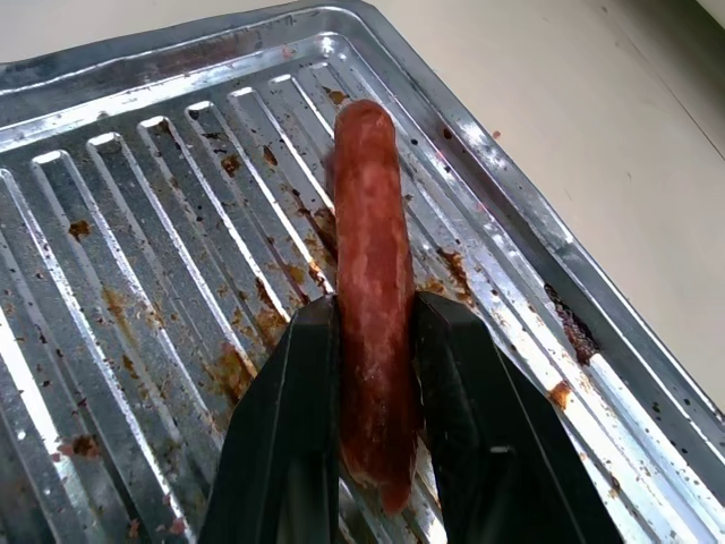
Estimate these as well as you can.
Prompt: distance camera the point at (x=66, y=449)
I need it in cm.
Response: It's about 9.2 centimeters away.

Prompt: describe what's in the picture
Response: A gripper is at a reddish-brown sausage over a dirty ridged metal tray on a pale surface.

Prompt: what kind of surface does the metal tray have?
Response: ridged, with parallel raised lines

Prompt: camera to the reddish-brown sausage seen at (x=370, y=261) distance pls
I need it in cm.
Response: That's 9.5 centimeters.

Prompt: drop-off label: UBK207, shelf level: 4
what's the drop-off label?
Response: The drop-off label is UBK207.

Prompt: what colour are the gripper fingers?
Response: black

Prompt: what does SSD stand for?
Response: solid-state drive

